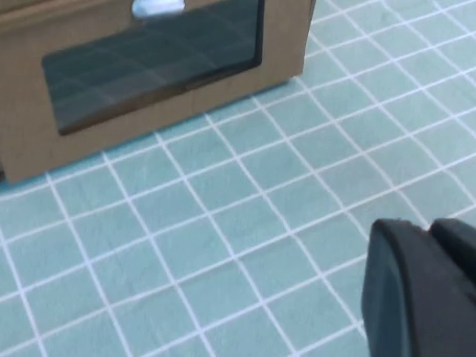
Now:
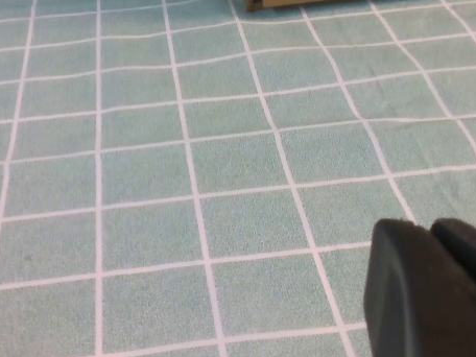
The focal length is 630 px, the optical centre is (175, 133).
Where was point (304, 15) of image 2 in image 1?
[48, 177]
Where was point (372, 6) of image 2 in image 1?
[104, 157]
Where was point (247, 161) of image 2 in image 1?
out of view
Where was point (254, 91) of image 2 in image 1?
[14, 288]
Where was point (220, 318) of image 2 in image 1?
out of view
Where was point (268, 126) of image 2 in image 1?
[32, 333]
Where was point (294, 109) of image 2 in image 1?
[52, 303]
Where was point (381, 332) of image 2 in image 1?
on the gripper
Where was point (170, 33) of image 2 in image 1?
out of view
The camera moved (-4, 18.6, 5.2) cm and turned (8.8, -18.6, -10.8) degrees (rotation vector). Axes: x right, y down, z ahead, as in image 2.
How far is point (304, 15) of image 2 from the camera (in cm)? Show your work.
Match in image 1: (48, 177)
Lens distortion: small
Without the rotation = (48, 177) rotated by (-8.8, 18.6, 10.8) degrees = (238, 269)
Shift in y = 269 − 15 = 254 px
Pixels from centre = 269 − 133 = 136 px
Depth = (focal length × move down − pixels from centre × move ahead) ÷ shift = (630 × 18.6 − 136 × 5.2) ÷ 254 = (11718 − 707.2) ÷ 254 = 11010.8 ÷ 254 = 43.3 cm
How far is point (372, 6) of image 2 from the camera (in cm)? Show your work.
Match in image 1: (104, 157)
Lens distortion: small
Without the rotation = (104, 157) rotated by (-8.8, 18.6, 10.8) degrees = (298, 262)
Shift in y = 262 − 6 = 256 px
Pixels from centre = 262 − 133 = 129 px
Depth = (focal length × move down − pixels from centre × move ahead) ÷ shift = (630 × 18.6 − 129 × 5.2) ÷ 256 = (11718 − 670.8) ÷ 256 = 11047.2 ÷ 256 = 43.2 cm
